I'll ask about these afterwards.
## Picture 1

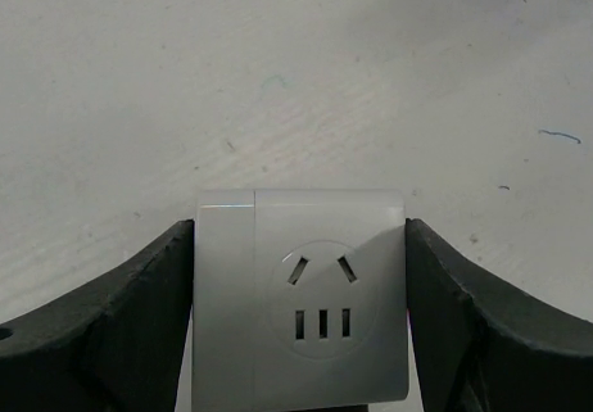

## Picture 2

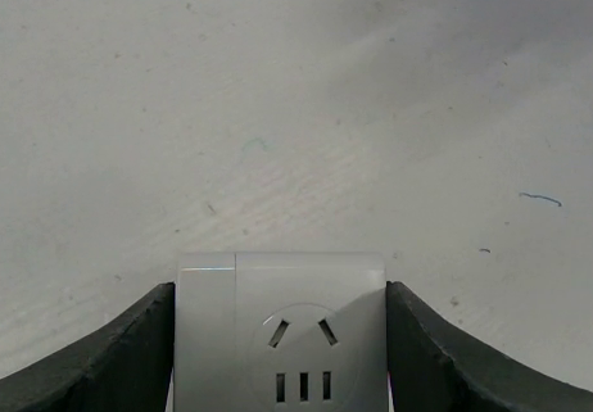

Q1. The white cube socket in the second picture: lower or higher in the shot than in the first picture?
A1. lower

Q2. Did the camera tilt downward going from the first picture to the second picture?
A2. no

